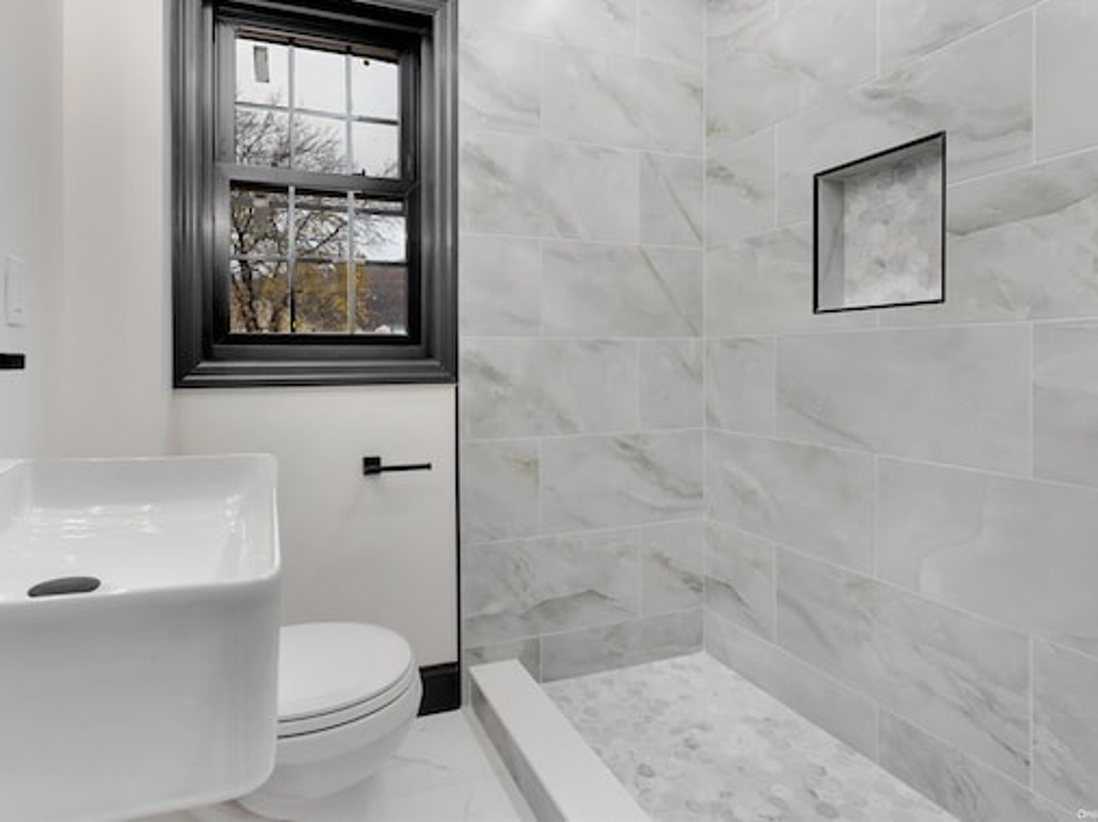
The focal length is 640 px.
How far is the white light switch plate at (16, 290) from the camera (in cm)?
124.9
